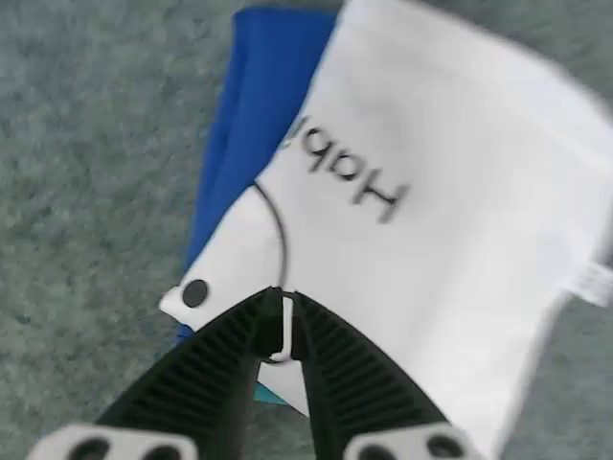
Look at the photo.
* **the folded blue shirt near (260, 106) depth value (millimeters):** 200
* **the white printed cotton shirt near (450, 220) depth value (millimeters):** 215
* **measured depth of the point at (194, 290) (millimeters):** 196
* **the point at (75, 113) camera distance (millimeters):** 224
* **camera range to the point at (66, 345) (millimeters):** 227
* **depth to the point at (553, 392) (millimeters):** 272
